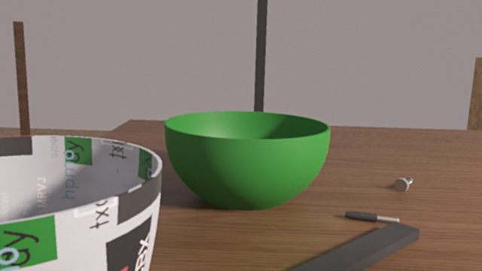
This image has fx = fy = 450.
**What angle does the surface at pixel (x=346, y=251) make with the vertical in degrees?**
90 deg

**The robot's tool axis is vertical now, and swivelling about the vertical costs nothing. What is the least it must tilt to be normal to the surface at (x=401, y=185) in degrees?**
89 deg

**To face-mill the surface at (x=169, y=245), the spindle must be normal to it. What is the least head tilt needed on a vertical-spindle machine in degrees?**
0 deg

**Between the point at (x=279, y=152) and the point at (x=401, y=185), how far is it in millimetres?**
178 millimetres

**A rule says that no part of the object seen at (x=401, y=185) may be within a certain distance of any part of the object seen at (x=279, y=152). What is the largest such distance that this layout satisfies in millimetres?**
90 millimetres

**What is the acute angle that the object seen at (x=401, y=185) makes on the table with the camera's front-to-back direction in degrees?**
40 deg

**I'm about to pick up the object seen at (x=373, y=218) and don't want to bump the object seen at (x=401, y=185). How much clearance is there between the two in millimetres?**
93 millimetres

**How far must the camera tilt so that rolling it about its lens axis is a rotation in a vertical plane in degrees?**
11 deg

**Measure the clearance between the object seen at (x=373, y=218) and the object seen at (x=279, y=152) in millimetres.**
40 millimetres

